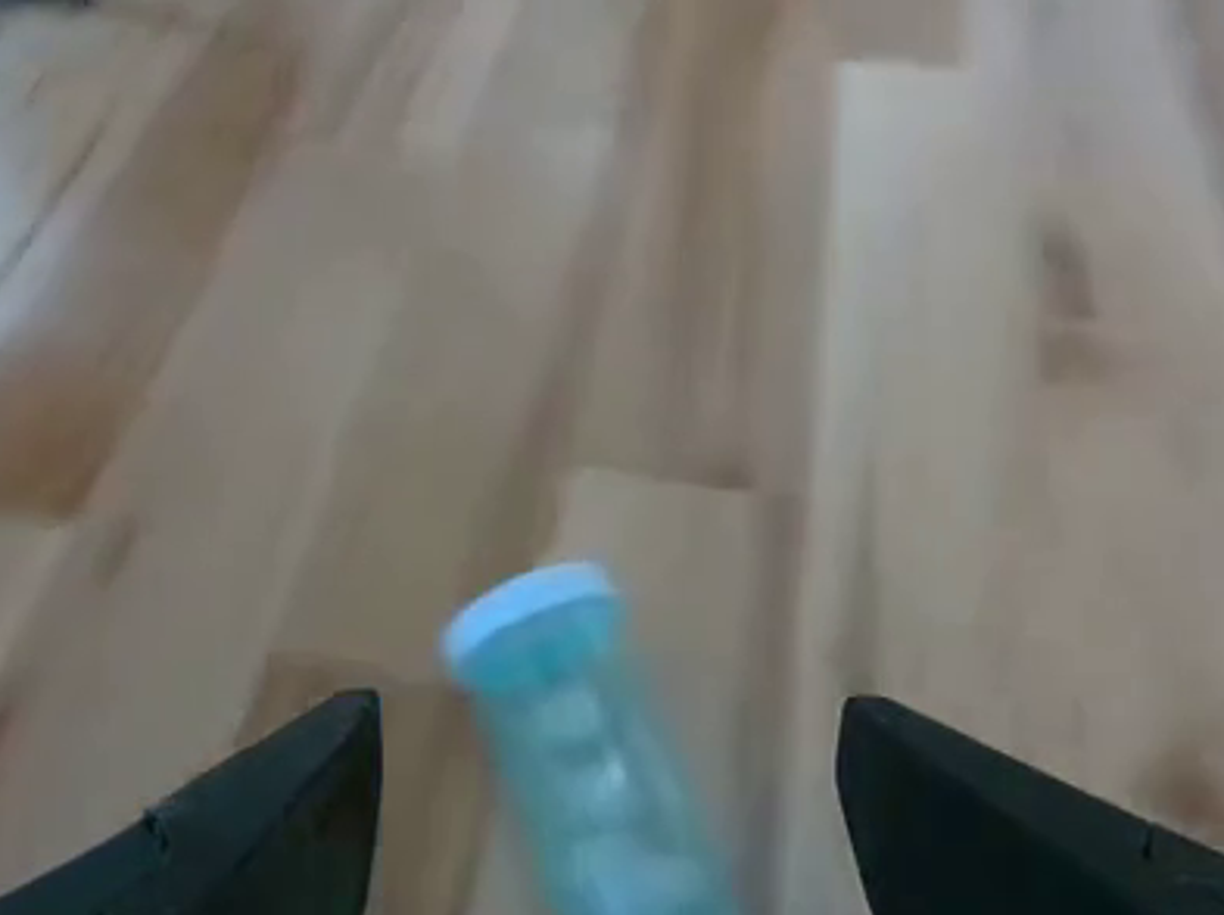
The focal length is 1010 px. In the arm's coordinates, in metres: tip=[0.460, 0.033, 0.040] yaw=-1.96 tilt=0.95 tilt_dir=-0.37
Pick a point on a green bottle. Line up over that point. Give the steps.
Green bottle: pixel (599, 801)
Spot straight below the gripper: (620, 855)
Gap right in the picture ≈ -0.002 m
Gap up in the picture ≈ 0.008 m
Picture right, in the arm's axes = (cos(yaw), sin(yaw)) = (cos(-1.96), sin(-1.96)) = (-0.379, -0.925)
Picture up, in the arm's axes = (-sin(yaw), cos(yaw)) = (0.925, -0.379)
Move = gap right × picture right + gap up × picture up = -0.002 × (-0.379, -0.925) + 0.008 × (0.925, -0.379) = (0.008, -0.001) m
Target = tip + move = (0.460, 0.033) + (0.008, -0.001) = (0.468, 0.032) m
Distance to move = √(0.008² + (-0.001)²) = 0.008 m
Already lined up (within 0.02 m)? 0.008 < 0.02, so yes
